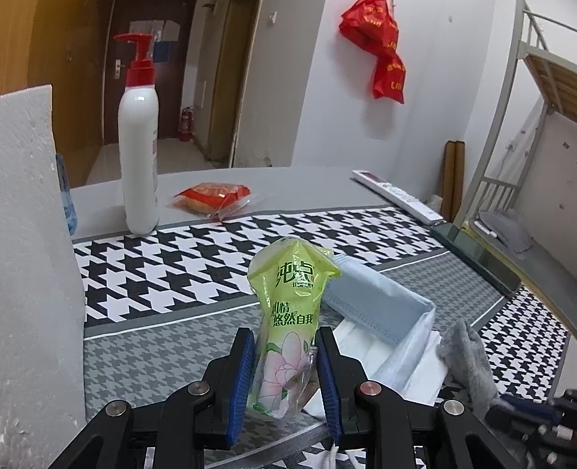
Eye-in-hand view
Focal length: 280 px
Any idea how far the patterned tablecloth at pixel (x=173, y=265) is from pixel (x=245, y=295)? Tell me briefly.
They're about 7.2 cm apart.
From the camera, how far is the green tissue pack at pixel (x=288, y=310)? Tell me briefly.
That's 10.1 cm.
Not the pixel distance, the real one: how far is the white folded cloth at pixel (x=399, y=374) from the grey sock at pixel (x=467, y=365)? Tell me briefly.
Estimated: 8.2 cm.
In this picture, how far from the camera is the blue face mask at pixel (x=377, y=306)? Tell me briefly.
That's 18.8 cm.
